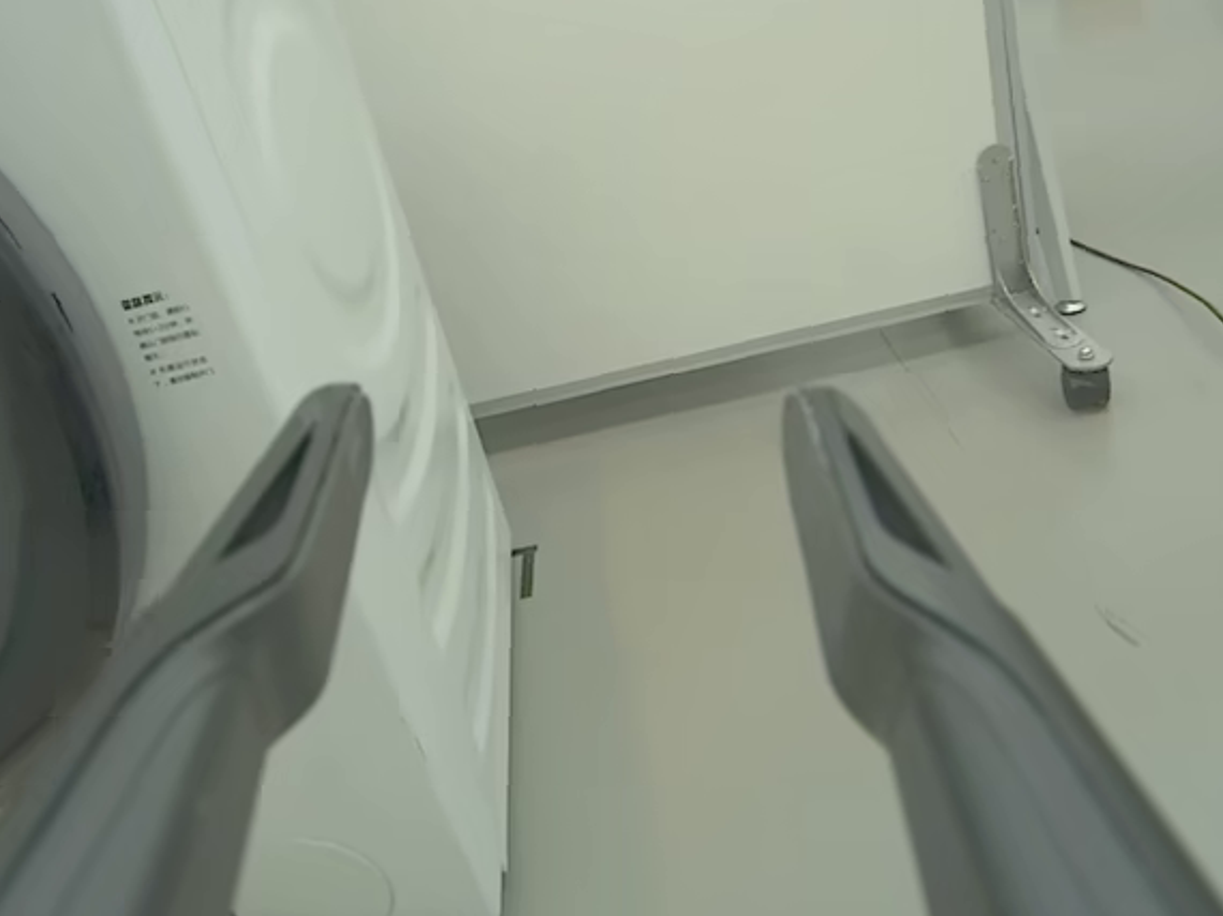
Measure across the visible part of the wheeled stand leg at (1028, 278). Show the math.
True size ≈ 24.2 cm
Endpoints: (979, 176), (1092, 409)
Size in pixels = √((1092 - 979)² + (409 - 176)²) = 259 px
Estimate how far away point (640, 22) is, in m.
0.952
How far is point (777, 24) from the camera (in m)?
0.954
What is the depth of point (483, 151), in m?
0.995
